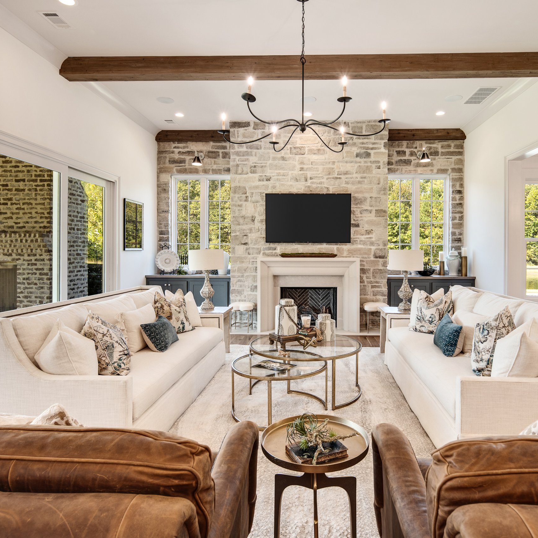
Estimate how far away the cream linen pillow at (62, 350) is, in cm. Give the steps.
Edge pixels: (34, 356), (96, 356)
Actual span: about 32.4 cm
Apparent span = 96 - 34 = 62 px
Focal length: about 390 px
Distance from the camera = focal length * actual span / apparent span = 390 * 32.4 / 62 = 203.8 cm
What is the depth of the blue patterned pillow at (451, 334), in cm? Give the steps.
Edge pixels: (436, 327), (461, 350)
Actual span: about 24.8 cm
Apparent span = sqrt((461 - 436)^2 + (350 - 327)^2) = 34 px
Distance from the camera = focal length * actual span / apparent span = 390 * 24.8 / 34 = 284.5 cm
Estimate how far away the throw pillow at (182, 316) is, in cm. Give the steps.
Edge pixels: (173, 303), (182, 332)
Actual span: about 27.4 cm
Apparent span = sqrt((182 - 173)^2 + (332 - 303)^2) = 30 px
Distance from the camera = focal length * actual span / apparent span = 390 * 27.4 / 30 = 356.2 cm
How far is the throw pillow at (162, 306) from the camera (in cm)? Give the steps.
Edge pixels: (156, 291), (170, 320)
Actual span: about 28.1 cm
Apparent span = sqrt((170 - 156)^2 + (320 - 291)^2) = 32 px
Distance from the camera = focal length * actual span / apparent span = 390 * 28.1 / 32 = 342.5 cm
